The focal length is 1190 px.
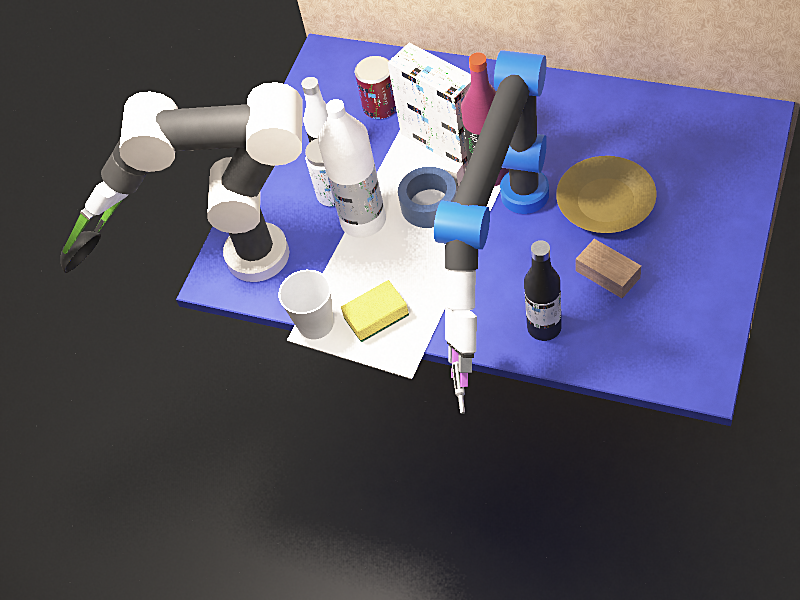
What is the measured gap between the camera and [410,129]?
7.590ft

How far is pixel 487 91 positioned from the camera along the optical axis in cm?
207.2

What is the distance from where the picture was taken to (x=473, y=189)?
1880 mm

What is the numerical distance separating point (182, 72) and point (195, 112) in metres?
1.917

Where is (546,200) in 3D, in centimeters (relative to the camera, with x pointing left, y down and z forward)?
(-27.3, -18.5, 220.6)

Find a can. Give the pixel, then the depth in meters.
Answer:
(375, 87), 2.308 meters

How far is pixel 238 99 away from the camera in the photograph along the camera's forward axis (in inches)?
145.23

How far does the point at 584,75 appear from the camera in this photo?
2.384 meters

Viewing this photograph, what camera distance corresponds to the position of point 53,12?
13.226ft

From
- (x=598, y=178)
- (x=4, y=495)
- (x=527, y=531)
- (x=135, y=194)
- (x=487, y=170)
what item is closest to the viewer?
(x=487, y=170)

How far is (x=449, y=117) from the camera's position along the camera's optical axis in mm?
2179

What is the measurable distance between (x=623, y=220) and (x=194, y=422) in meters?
1.377

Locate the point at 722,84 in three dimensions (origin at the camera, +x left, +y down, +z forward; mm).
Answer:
(-627, -419, 2306)

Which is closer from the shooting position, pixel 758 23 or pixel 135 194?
pixel 758 23

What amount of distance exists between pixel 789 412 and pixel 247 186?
154.3cm

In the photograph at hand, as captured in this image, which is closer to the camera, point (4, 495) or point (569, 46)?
point (569, 46)

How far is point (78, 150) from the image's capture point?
3654 mm

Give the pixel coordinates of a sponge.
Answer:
[375,310]

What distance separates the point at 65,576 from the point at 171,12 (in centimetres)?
195.9
